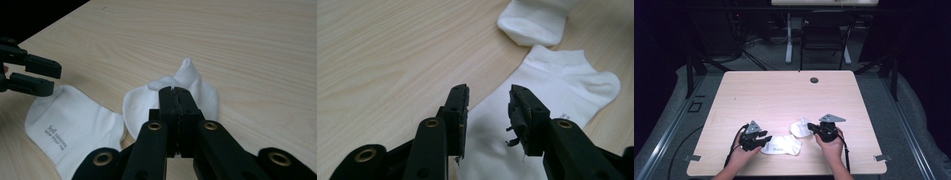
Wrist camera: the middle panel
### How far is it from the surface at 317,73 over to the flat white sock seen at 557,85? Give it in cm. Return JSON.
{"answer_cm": 23.4}

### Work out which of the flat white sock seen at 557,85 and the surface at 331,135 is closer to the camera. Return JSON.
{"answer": "surface at 331,135"}

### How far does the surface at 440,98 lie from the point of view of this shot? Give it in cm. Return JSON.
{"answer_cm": 15.0}

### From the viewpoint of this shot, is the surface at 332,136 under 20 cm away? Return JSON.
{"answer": true}

